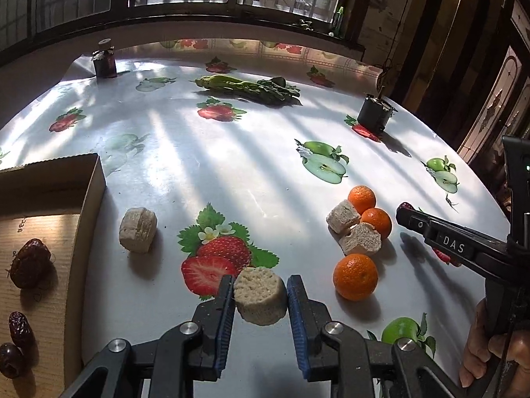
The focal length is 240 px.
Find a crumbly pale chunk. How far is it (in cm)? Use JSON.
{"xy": [260, 300], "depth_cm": 10.6}
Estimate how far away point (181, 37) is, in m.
0.893
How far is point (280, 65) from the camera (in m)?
0.539
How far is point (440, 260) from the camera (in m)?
0.223
